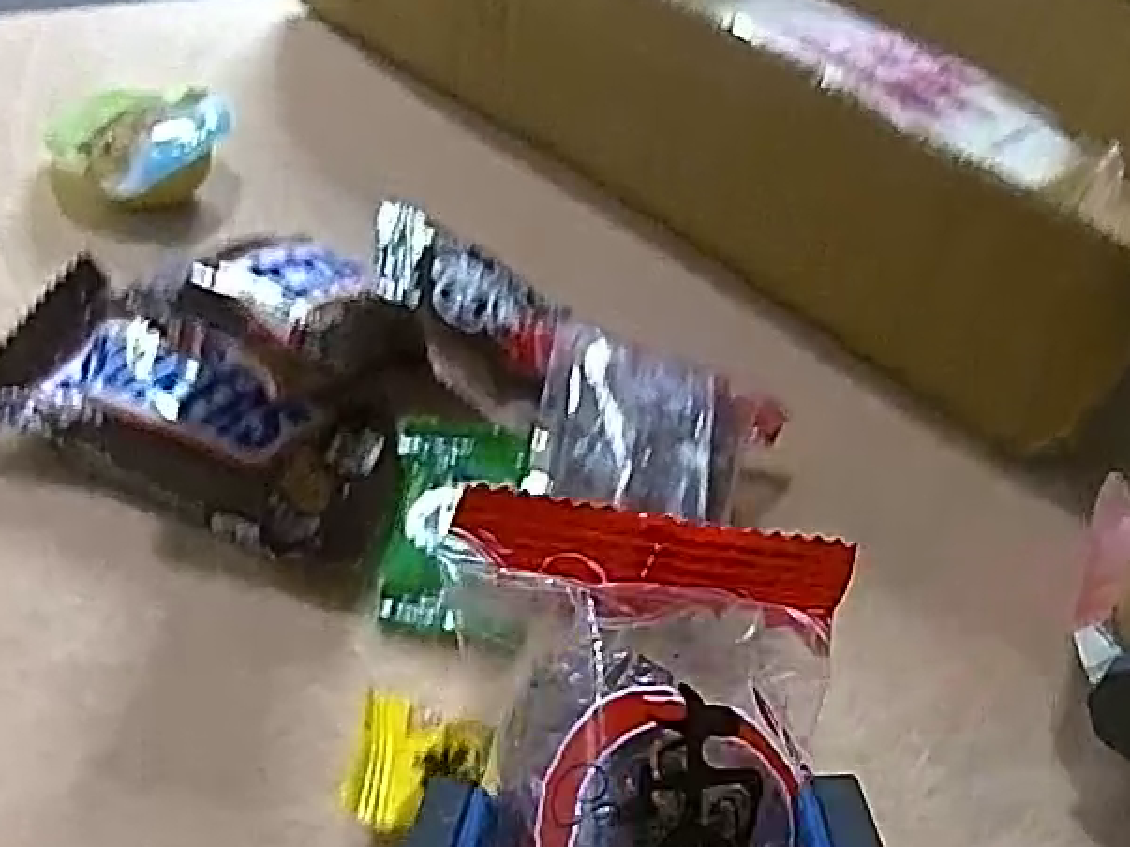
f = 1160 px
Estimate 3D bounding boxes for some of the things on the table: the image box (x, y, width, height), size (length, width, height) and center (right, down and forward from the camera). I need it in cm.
1. brown candy wrapper: [157, 234, 267, 148], [3.9, 2.5, 4.3], [-4.6, -1.2, 19.9] cm

